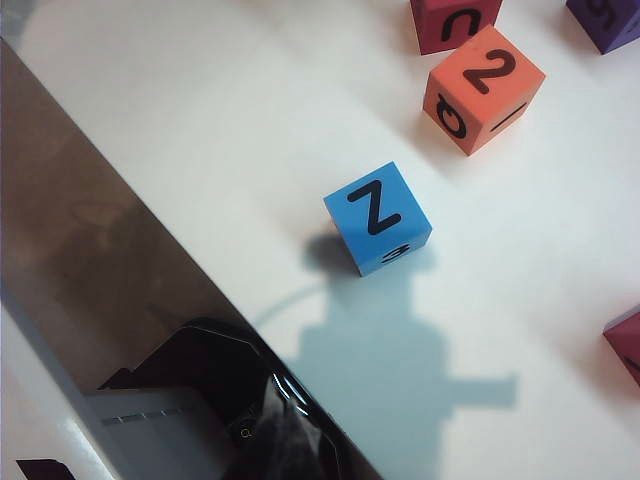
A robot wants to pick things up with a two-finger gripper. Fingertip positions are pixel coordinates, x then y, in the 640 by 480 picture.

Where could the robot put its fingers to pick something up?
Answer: [[414, 98], [540, 113]]

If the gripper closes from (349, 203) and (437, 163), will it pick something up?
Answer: No

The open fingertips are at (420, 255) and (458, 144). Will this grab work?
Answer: No

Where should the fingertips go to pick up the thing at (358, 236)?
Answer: [[328, 250], [424, 199]]

